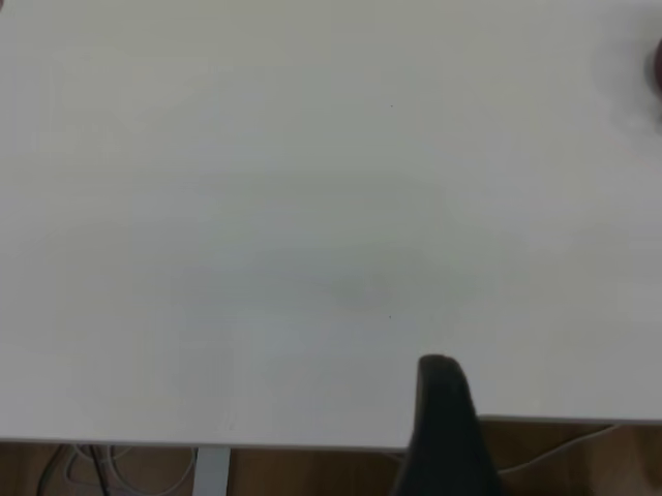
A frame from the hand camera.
- pixel (126, 455) vs pixel (637, 343) closest: pixel (637, 343)
- pixel (248, 38) vs pixel (552, 472) closest: pixel (248, 38)
- pixel (547, 74) camera range: 58.1cm
- distance camera to pixel (210, 399): 46.1cm
- lens-to-pixel (148, 434) distance: 45.1cm
- distance between pixel (126, 455) and pixel (637, 343): 116.5cm
